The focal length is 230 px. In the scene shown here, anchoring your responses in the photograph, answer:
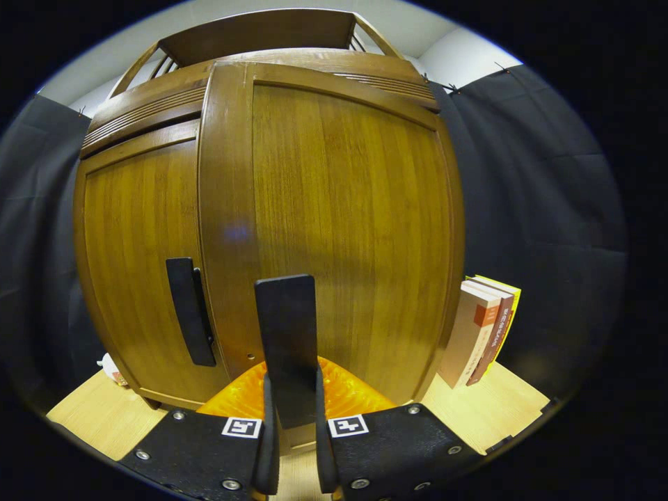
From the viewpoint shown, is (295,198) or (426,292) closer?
(295,198)

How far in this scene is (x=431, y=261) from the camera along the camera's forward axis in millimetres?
250

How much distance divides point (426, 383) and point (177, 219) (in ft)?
1.594

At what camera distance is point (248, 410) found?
0.231ft

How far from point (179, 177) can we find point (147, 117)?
0.144m

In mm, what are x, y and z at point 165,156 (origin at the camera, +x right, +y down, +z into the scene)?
(-208, -143, 202)

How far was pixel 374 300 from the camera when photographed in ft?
0.719

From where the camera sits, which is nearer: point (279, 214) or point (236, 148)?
point (236, 148)

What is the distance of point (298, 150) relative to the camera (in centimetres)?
16.1

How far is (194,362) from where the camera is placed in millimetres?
207

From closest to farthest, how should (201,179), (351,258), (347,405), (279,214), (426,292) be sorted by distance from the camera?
1. (347,405)
2. (201,179)
3. (279,214)
4. (351,258)
5. (426,292)

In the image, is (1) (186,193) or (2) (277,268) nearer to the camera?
(2) (277,268)

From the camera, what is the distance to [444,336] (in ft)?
0.943

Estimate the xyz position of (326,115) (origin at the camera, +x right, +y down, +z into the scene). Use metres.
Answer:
(0.000, -0.139, 0.167)

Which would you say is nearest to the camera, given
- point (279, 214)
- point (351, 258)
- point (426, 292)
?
point (279, 214)

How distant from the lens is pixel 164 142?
7.74 inches

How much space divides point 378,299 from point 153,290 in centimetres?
28.8

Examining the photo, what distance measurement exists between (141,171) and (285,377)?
1.048ft

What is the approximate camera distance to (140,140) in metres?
0.185

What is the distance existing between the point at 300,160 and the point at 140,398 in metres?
0.722

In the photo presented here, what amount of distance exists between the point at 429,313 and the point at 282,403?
22.7 centimetres

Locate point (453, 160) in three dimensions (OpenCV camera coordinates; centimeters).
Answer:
(17.0, -13.7, 25.1)

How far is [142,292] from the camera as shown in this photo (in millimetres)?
220
